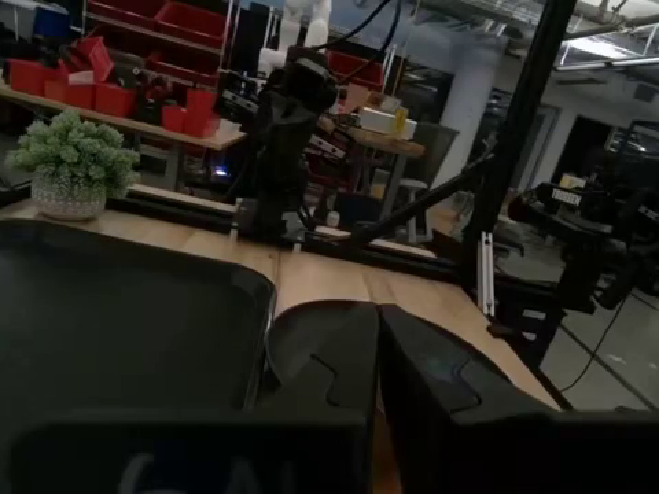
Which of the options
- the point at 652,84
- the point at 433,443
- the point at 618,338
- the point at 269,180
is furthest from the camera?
the point at 652,84

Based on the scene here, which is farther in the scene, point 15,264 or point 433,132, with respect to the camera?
point 433,132

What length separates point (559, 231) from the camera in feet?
2.702

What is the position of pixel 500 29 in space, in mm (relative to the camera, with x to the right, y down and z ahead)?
(1693, -2154, 4334)

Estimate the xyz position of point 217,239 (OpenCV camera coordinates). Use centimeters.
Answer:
(-17.4, -1.2, 69.9)

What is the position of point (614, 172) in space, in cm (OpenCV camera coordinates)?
(51.5, -13.5, 78.2)

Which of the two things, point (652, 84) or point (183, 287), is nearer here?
point (183, 287)

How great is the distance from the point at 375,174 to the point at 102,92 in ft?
4.559

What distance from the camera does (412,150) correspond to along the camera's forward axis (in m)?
2.068

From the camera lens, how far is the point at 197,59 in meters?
3.554

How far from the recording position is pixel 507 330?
63.6 centimetres

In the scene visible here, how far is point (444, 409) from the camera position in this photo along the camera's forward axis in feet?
0.205

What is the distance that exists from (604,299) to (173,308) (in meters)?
0.721

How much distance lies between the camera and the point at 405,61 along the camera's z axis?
14.265ft

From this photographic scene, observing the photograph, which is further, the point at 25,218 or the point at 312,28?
the point at 312,28

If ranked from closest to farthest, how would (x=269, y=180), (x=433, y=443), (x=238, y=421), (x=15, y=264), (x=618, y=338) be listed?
(x=238, y=421) → (x=433, y=443) → (x=15, y=264) → (x=269, y=180) → (x=618, y=338)

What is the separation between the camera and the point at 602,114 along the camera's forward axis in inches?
178.40

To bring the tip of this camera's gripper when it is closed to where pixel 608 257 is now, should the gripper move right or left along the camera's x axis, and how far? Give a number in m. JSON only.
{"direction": "right", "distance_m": 0.477}

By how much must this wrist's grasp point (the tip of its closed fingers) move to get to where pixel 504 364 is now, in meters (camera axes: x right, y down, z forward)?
(0.206, 0.127, 0.438)

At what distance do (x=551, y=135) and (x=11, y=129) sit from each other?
4.964 meters

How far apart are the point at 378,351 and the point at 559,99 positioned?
5276mm

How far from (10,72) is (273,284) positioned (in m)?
2.175

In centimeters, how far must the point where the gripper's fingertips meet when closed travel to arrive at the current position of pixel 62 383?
32.4

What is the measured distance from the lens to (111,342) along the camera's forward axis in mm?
396

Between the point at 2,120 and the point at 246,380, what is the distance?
164.78 inches

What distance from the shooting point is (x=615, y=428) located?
0.113ft

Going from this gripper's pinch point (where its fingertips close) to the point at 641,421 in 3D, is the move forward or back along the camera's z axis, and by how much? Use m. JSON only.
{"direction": "back", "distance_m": 0.075}
